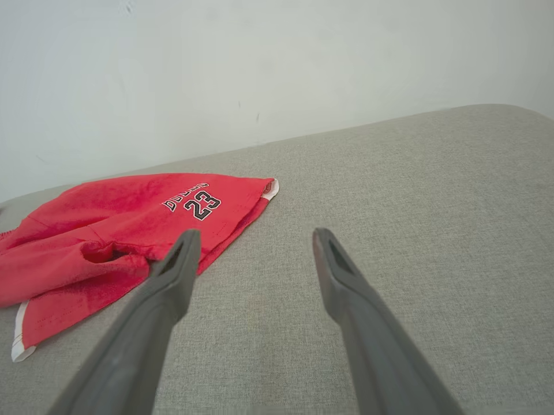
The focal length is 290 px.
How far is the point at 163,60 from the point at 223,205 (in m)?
0.397

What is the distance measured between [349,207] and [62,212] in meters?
0.323

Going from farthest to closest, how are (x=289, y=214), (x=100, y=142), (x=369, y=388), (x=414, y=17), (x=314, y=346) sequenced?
(x=100, y=142)
(x=414, y=17)
(x=289, y=214)
(x=314, y=346)
(x=369, y=388)

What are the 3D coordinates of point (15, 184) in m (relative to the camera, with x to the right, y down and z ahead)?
(-0.712, -0.064, 0.719)

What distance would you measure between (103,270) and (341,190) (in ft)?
0.800

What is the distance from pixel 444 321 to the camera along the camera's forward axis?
0.192 m

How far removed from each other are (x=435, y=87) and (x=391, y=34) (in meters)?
0.139

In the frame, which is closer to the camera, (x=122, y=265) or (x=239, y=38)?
(x=122, y=265)

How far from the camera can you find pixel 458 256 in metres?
0.223

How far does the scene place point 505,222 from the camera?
0.240 meters

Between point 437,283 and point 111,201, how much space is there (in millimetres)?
347

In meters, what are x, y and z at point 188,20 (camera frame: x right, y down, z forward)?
(-0.159, -0.338, 0.493)

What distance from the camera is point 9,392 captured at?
211 millimetres

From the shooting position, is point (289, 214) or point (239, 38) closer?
point (289, 214)

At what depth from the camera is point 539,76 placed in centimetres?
53.4

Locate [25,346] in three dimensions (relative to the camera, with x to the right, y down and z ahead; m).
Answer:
(-0.213, 0.118, 0.223)

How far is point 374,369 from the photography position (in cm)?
6.3

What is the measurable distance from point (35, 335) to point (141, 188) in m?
0.185

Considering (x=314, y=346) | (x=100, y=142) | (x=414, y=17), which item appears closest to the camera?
(x=314, y=346)

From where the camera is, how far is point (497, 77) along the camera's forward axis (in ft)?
1.768

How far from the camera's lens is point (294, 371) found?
0.617 feet

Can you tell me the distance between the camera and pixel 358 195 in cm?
29.6

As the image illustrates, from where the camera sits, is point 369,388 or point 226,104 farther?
point 226,104
